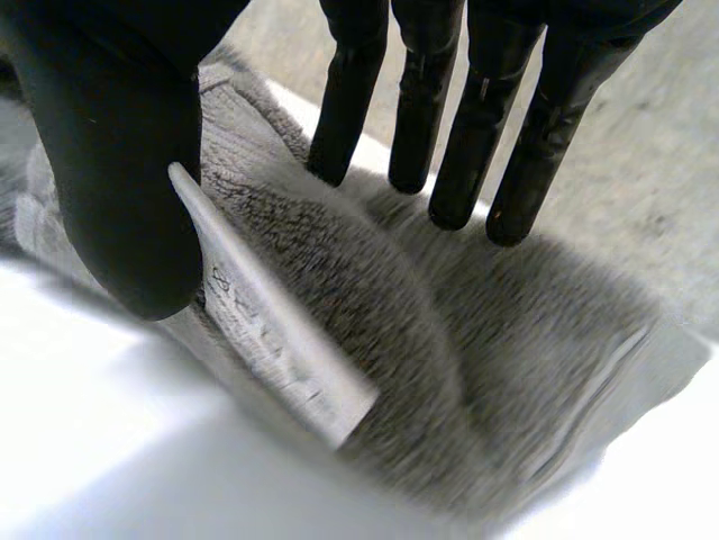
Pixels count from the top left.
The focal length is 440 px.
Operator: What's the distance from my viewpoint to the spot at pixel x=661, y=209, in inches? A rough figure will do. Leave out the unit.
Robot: 18
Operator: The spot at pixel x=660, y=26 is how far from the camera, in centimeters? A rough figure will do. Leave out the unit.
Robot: 43
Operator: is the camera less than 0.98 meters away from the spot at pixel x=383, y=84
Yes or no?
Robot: Yes
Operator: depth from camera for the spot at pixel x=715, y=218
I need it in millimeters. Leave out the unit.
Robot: 425
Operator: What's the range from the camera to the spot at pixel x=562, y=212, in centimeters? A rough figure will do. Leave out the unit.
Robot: 50
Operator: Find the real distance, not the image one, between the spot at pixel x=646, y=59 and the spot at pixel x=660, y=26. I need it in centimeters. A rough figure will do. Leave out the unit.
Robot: 3
